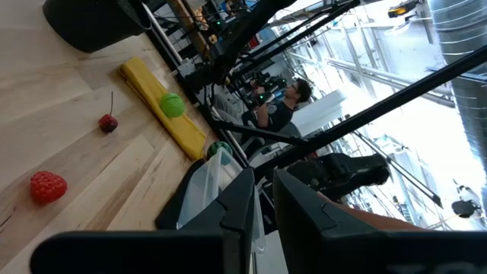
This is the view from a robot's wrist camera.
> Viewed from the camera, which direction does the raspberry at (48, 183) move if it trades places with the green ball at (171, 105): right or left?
Right
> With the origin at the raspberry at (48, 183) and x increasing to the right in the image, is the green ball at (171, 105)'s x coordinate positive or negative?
Positive
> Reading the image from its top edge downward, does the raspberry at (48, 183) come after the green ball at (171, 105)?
Yes
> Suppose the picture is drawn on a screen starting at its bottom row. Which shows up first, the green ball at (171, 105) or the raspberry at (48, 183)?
The raspberry
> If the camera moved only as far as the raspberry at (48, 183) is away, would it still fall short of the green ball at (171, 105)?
Yes
